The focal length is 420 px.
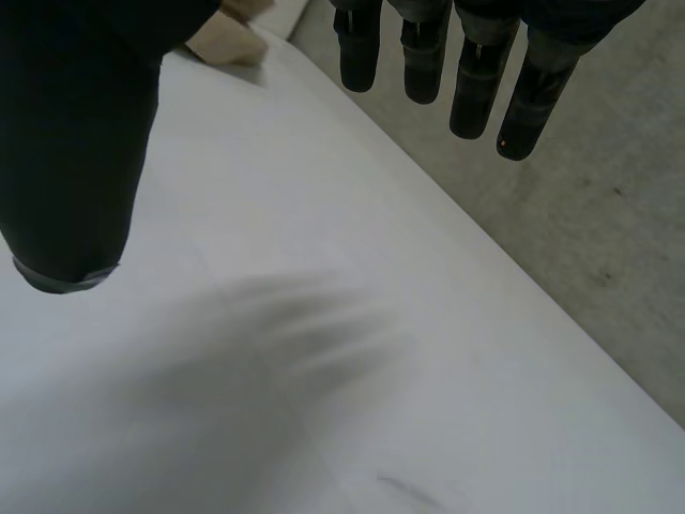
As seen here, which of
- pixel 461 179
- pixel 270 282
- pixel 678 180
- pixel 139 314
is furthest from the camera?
pixel 461 179

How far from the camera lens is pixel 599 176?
23.18 inches

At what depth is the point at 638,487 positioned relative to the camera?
352mm

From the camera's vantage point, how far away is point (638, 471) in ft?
1.228

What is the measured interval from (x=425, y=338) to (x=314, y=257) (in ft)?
0.353

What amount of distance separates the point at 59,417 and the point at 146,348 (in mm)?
43

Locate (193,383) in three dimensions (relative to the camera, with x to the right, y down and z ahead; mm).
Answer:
(-66, 59, 190)

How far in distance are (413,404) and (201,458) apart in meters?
0.142

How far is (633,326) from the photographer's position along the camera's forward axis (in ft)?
1.880

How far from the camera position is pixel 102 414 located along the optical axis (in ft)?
0.522

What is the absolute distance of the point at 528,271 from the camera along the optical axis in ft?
2.147

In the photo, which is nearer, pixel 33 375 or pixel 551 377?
pixel 33 375

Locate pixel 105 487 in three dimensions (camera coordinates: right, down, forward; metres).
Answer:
(-0.080, 0.080, 0.143)

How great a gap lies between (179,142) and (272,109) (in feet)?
0.677

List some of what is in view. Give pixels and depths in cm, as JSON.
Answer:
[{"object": "tan garment", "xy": [230, 39], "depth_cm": 55.8}]

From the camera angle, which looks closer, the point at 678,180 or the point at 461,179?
the point at 678,180

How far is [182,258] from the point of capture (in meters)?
0.242

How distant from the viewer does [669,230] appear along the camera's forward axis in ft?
1.784
